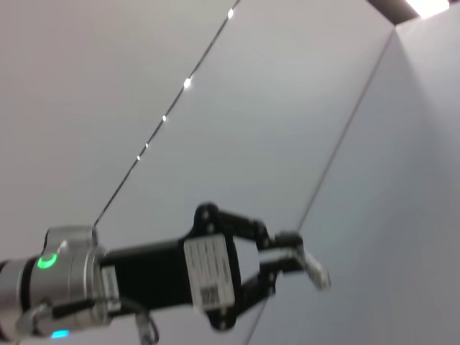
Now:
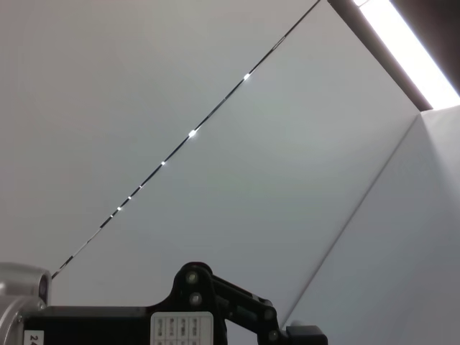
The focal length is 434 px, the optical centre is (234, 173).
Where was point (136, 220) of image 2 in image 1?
[150, 173]
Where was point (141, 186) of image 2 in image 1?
[148, 144]
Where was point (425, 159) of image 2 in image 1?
[403, 73]
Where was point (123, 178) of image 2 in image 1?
[131, 138]
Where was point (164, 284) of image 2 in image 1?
[184, 223]
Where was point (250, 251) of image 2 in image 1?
[255, 184]
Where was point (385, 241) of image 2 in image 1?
[373, 155]
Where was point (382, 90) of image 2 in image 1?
[356, 12]
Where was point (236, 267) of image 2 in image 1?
[244, 199]
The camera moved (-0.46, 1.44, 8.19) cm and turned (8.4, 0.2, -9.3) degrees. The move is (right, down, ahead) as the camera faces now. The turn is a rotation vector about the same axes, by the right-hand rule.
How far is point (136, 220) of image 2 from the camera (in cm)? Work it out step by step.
In image 1: (150, 173)
Lens distortion: small
With the camera's turn undone = (150, 173) rotated by (-8.4, -0.2, 9.3) degrees = (144, 223)
Shift in x = 144 − 136 = 8 px, too small to triangulate
Depth ≈ 74.1 cm
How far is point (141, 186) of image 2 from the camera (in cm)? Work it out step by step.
In image 1: (148, 144)
Lens distortion: small
With the camera's turn undone = (148, 144) rotated by (-8.4, -0.2, 9.3) degrees = (147, 194)
Shift in y = 194 − 186 = 8 px, too small to triangulate
Depth ≈ 75.2 cm
